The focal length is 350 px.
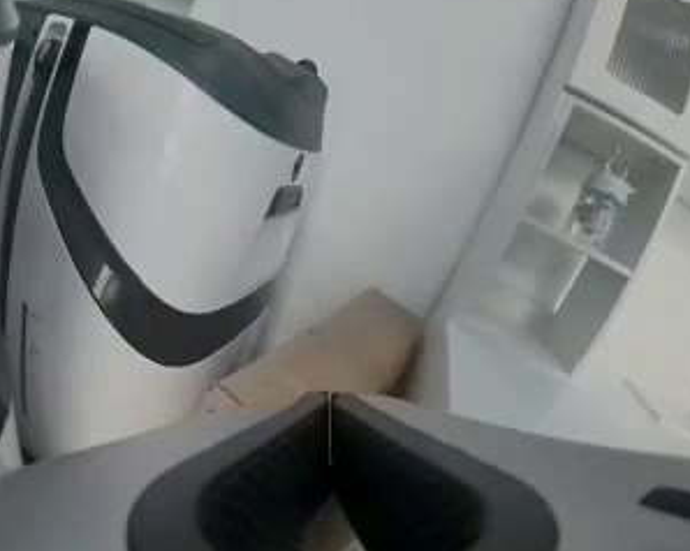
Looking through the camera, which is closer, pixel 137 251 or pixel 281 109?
pixel 137 251

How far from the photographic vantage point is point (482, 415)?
1.430 ft

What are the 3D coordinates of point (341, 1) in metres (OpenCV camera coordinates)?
(-0.003, -0.768, 0.805)

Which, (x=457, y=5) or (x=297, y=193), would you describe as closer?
(x=297, y=193)

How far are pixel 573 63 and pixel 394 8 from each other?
50.6 centimetres

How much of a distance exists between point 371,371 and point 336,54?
814 mm

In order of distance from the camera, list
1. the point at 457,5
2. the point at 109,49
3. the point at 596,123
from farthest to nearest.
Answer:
the point at 457,5 > the point at 596,123 > the point at 109,49

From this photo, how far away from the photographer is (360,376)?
552mm

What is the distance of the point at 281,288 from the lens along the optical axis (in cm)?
104.5

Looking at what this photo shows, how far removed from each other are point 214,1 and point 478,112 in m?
0.923

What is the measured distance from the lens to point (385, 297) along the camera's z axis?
0.933 m

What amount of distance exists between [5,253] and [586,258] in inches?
47.36

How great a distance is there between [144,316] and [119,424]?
0.710 feet

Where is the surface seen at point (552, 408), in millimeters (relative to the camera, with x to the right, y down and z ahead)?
(337, 225, 526)

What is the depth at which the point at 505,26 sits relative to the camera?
720mm

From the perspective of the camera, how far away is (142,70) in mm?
341

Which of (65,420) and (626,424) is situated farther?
(626,424)

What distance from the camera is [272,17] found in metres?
0.866

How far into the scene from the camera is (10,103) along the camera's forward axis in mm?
348

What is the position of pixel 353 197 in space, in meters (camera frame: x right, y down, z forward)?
(0.023, -0.209, 0.928)

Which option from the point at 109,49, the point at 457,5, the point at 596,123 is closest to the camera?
the point at 109,49

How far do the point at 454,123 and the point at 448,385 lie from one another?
0.646m

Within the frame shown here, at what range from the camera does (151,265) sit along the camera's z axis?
428 millimetres
